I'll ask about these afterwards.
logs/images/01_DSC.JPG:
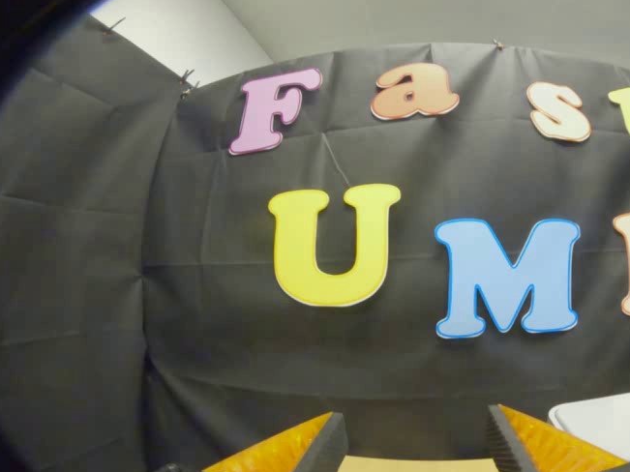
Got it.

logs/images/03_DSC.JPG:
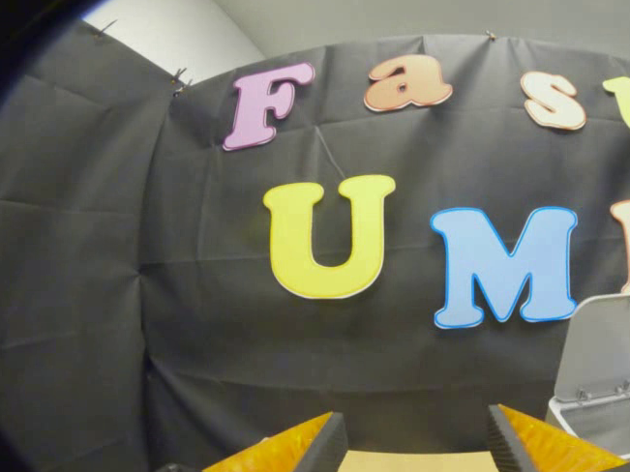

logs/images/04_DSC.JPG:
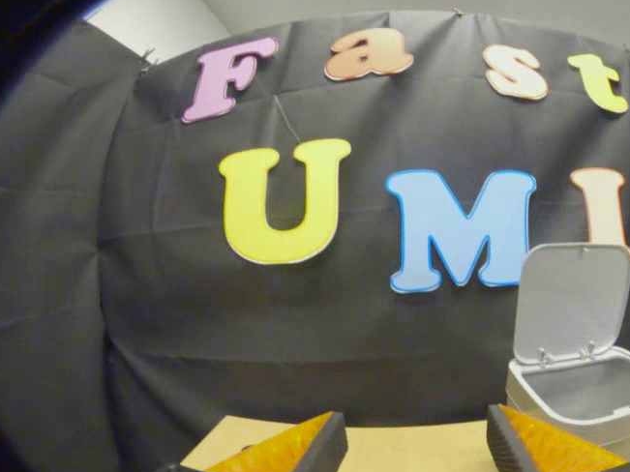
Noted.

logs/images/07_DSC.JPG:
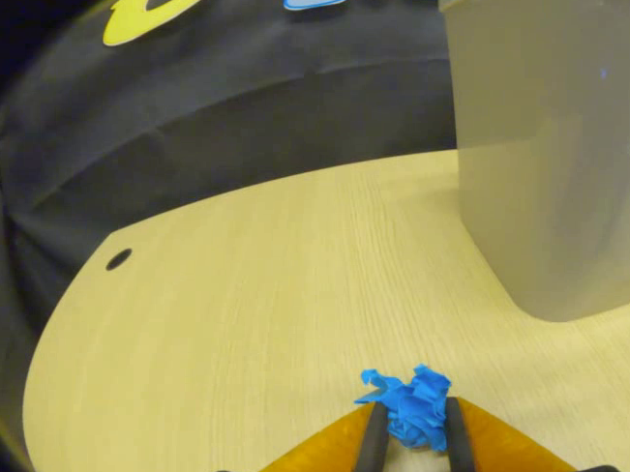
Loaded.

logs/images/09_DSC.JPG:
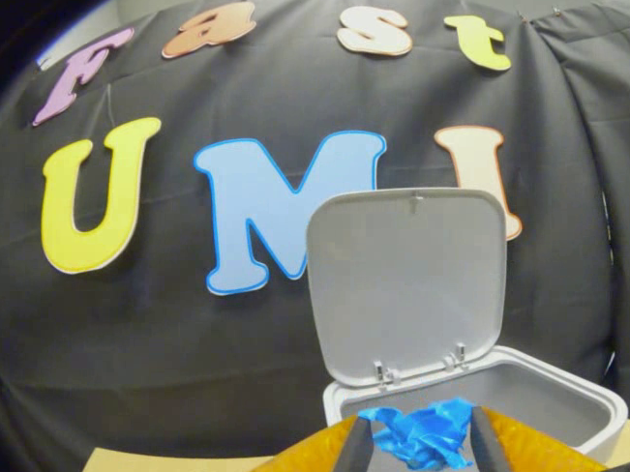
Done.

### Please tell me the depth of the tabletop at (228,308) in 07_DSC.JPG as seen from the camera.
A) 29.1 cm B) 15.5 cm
A

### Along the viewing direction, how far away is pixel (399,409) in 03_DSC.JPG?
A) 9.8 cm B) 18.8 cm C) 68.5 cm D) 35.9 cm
C

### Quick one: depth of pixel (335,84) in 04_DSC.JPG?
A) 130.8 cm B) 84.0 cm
B

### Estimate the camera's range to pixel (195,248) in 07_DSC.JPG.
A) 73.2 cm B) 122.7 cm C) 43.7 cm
C

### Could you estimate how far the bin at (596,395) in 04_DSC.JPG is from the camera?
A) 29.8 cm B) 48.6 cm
A

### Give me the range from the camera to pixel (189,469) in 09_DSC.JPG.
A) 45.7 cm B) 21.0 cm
A

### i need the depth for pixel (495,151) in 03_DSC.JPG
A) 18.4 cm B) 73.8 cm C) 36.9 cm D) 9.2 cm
B

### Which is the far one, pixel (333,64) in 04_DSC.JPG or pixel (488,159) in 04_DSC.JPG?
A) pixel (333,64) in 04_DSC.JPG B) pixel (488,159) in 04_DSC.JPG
A

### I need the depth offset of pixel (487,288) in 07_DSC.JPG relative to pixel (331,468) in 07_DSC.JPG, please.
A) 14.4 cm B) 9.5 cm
A

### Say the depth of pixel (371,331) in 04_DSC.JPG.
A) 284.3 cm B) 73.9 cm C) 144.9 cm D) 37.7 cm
B

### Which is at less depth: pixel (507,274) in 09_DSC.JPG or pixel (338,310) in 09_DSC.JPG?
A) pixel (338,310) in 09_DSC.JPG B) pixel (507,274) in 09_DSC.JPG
A

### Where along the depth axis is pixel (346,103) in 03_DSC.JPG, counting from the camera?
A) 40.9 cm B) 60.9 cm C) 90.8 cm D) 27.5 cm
C

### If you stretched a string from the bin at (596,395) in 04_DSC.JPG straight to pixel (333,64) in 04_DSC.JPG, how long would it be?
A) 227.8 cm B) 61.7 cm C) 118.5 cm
C

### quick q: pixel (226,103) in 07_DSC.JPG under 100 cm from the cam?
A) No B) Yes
B

